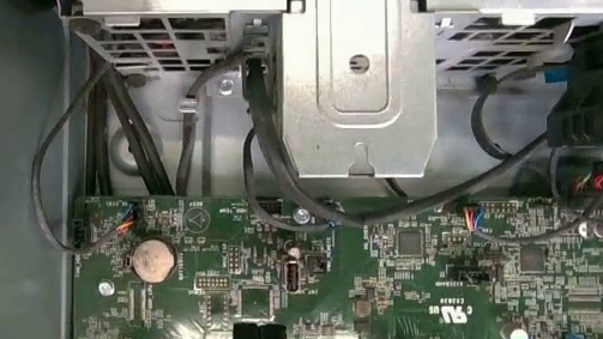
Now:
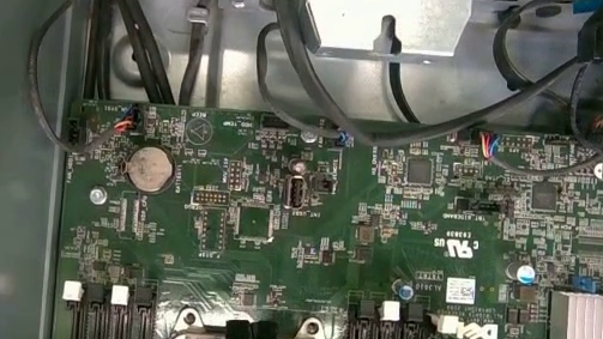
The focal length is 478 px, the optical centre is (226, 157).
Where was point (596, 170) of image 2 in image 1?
[580, 229]
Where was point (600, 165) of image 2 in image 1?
[583, 225]
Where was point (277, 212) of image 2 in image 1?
[276, 292]
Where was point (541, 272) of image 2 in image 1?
[534, 332]
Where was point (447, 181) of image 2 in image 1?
[437, 250]
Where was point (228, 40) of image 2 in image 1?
[218, 125]
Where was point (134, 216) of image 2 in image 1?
[142, 304]
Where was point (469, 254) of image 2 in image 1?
[463, 319]
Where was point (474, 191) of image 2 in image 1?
[463, 258]
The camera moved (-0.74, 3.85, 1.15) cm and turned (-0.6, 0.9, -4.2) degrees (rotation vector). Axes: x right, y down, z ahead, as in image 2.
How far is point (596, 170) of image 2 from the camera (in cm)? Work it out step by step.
Same point in image 1: (580, 229)
Lens distortion: too large to triangulate
Estimated depth ≈ 21.6 cm
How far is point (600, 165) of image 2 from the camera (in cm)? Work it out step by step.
Same point in image 1: (583, 225)
Lens distortion: too large to triangulate
Estimated depth ≈ 21.6 cm
